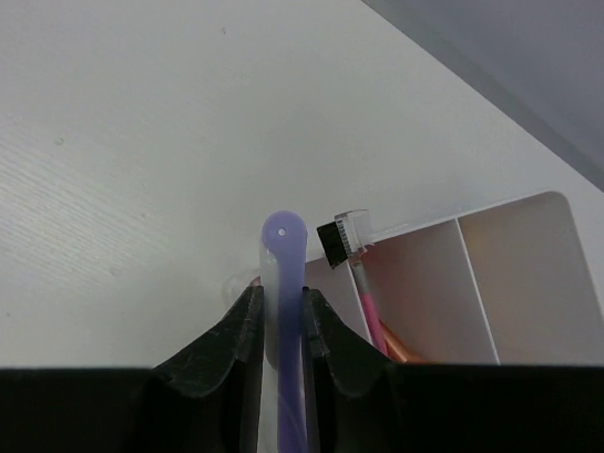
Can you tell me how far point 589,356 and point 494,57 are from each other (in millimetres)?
270

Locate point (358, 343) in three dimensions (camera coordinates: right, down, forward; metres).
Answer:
(0.012, 0.025, 0.093)

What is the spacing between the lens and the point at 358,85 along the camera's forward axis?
1.080ft

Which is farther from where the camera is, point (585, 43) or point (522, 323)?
point (585, 43)

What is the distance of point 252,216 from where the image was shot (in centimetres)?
28.8

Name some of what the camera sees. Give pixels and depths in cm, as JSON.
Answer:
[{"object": "thin purple plastic stick", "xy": [288, 398], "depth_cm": 14.7}, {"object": "purple pencil", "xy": [284, 254], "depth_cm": 14.9}, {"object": "white four-compartment plastic tray", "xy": [530, 269], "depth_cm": 23.2}]

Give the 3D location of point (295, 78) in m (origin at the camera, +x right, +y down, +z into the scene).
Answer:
(-0.005, -0.105, 0.312)

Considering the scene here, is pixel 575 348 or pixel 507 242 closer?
pixel 575 348

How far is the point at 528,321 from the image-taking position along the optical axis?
0.241 metres

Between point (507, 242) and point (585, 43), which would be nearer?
point (507, 242)

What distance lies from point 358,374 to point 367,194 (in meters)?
0.254

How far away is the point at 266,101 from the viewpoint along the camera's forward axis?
30.2 centimetres

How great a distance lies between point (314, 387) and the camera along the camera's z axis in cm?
8.3

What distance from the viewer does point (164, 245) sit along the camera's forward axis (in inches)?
10.50

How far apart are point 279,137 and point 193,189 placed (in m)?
0.070

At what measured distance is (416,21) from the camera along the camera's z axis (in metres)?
0.370

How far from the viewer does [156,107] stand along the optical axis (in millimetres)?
275

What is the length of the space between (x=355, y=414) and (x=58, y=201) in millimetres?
253
